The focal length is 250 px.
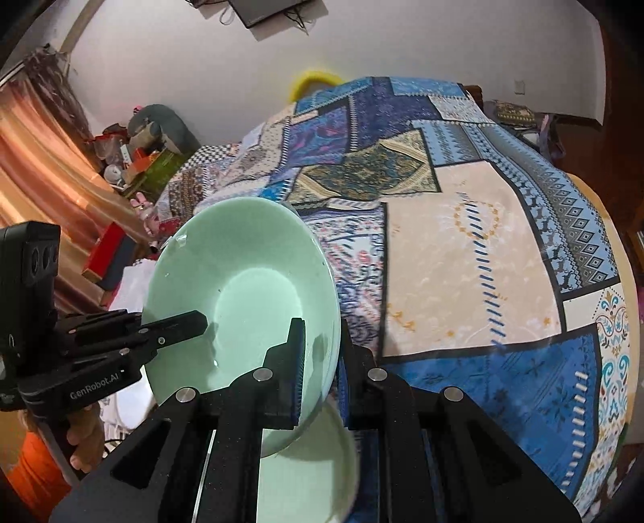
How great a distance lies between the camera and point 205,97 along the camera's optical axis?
1.21 metres

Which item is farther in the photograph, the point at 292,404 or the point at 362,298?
the point at 362,298

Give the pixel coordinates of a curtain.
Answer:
(48, 169)

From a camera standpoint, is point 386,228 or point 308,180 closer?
point 386,228

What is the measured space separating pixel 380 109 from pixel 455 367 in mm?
528

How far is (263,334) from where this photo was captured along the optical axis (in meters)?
0.16

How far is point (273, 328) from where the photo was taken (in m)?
0.16

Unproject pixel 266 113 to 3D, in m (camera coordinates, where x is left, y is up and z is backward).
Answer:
(0.308, 0.962, -1.326)

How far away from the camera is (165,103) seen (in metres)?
1.21

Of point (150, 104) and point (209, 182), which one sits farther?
point (150, 104)

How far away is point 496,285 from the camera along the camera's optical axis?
0.18 m

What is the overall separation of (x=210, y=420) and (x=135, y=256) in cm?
122.6

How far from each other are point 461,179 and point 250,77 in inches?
55.17

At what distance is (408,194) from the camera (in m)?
0.31

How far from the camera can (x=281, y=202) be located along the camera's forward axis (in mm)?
361

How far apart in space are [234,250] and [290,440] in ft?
0.42

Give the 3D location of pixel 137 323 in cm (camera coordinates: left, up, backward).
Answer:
(13.2, -4.2, -14.7)

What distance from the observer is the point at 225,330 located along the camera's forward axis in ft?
0.56
